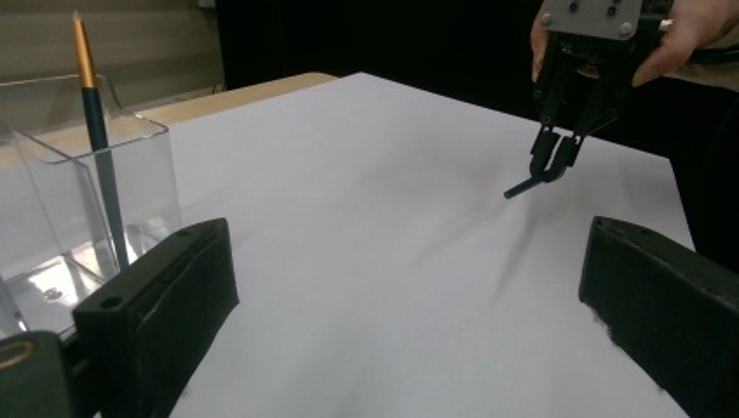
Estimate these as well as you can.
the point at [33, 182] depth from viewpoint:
0.15 metres.
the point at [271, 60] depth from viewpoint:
1.46 metres.
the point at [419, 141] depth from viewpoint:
0.45 metres.
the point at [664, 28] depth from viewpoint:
0.24 metres.
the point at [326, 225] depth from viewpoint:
0.29 metres.
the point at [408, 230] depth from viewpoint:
0.30 metres.
